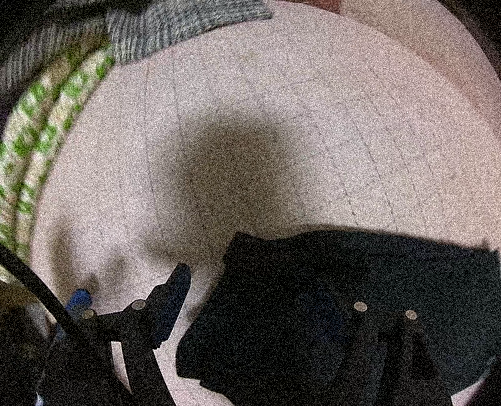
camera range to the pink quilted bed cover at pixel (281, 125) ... 11.6 cm.
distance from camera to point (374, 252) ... 9.2 cm.
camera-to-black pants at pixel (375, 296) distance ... 8.9 cm.
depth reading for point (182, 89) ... 13.2 cm.
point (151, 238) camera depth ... 11.6 cm.
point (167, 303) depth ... 7.3 cm.
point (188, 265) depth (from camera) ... 11.0 cm.
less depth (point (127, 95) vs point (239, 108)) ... Point (239, 108).
